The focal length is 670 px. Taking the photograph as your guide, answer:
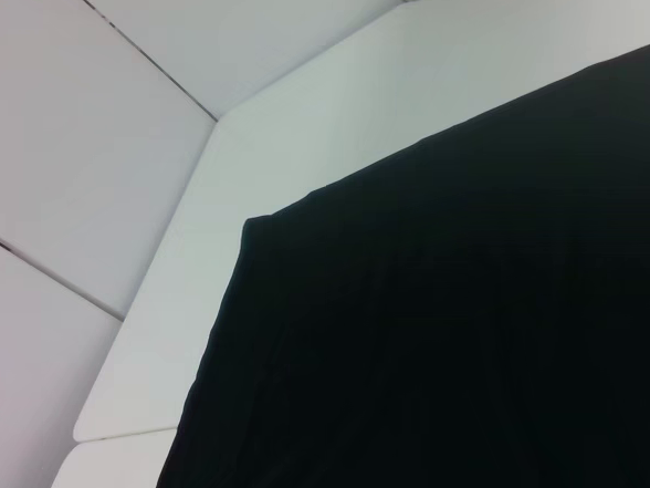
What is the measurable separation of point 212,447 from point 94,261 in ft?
1.359

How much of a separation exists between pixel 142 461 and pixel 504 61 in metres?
0.537

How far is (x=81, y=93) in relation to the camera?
0.956m

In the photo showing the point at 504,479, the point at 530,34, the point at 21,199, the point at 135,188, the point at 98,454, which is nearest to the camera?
the point at 504,479

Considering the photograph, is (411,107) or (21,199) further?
(21,199)

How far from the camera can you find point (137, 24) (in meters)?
0.998

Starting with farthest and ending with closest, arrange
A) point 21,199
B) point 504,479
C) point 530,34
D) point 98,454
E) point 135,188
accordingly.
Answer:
1. point 135,188
2. point 21,199
3. point 98,454
4. point 530,34
5. point 504,479

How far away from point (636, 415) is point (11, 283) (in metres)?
0.734

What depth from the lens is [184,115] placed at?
3.554ft

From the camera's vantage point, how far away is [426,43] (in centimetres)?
78.2

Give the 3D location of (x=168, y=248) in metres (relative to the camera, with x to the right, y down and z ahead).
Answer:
(-0.224, 0.006, 0.965)

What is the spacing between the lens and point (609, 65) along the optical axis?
54.3cm

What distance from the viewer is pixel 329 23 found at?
3.091 feet

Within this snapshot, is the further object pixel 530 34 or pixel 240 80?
pixel 240 80

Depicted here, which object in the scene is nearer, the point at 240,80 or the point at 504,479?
the point at 504,479

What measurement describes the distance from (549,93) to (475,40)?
0.165m

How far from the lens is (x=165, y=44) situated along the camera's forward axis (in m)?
1.020

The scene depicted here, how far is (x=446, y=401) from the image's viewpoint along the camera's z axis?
0.456 meters

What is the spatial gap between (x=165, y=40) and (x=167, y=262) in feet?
1.118

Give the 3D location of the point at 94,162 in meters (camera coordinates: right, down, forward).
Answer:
(-0.324, -0.115, 0.952)

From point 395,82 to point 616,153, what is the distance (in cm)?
34.7

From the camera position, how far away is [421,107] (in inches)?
27.86

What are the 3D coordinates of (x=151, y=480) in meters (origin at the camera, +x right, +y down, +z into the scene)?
(-0.167, 0.228, 0.653)
